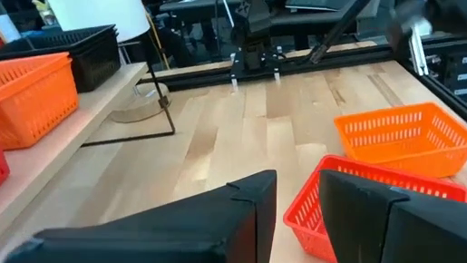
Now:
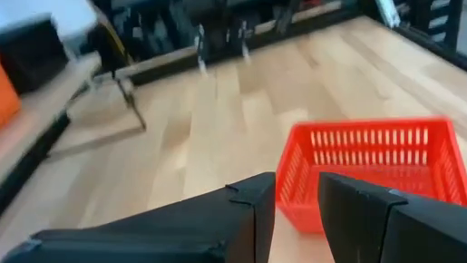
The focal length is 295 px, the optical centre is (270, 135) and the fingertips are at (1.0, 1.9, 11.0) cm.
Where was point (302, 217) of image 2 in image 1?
[312, 241]
